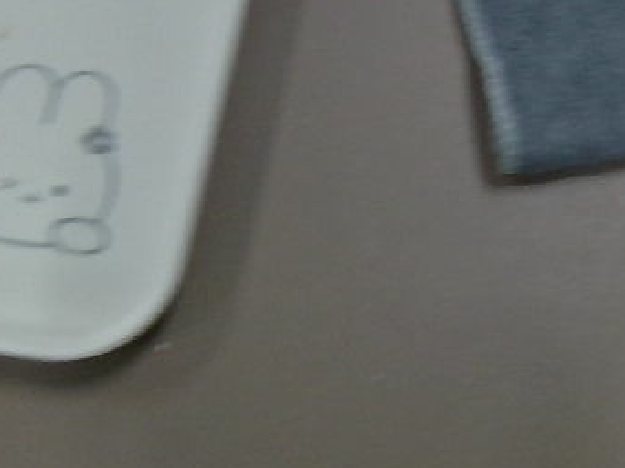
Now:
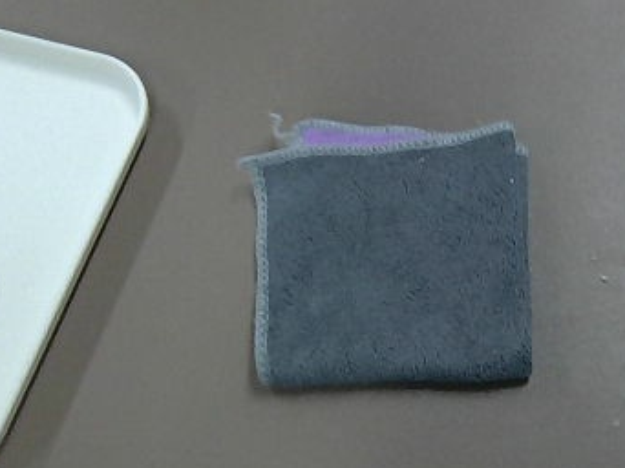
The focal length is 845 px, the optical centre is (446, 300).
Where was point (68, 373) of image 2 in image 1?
[245, 189]
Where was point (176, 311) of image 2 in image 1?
[368, 95]
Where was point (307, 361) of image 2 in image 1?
[569, 134]
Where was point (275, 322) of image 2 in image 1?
[515, 90]
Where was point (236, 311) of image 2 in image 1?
[447, 87]
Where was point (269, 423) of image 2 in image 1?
[522, 221]
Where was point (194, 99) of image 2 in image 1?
out of view
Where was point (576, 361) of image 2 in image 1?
out of view
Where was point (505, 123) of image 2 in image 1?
out of view
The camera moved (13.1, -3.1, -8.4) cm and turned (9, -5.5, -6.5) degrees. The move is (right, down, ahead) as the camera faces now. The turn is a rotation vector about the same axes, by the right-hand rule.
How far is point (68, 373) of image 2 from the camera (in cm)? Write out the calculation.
Same point in image 1: (245, 189)
Lens distortion: small
With the camera's turn undone = (245, 189) rotated by (-9, 5.5, 6.5) degrees = (337, 306)
Shift in x = 337 - 68 = 269 px
Pixels from centre = 337 - 446 = -109 px
Depth = (focal length * move right - pixels from centre * move ahead) / shift = (845 * 13.1 - (-109) * (-8.4)) / 269 = (11069.5 - 915.6) / 269 = 10153.9 / 269 = 37.7 cm
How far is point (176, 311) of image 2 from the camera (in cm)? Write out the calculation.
Same point in image 1: (368, 95)
Lens distortion: small
With the camera's turn undone = (368, 95) rotated by (-9, 5.5, 6.5) degrees = (466, 229)
Shift in x = 466 - 176 = 290 px
Pixels from centre = 466 - 446 = 20 px
Depth = (focal length * move right - pixels from centre * move ahead) / shift = (845 * 13.1 - 20 * (-8.4)) / 290 = (11069.5 - (-168)) / 290 = 11237.5 / 290 = 38.8 cm
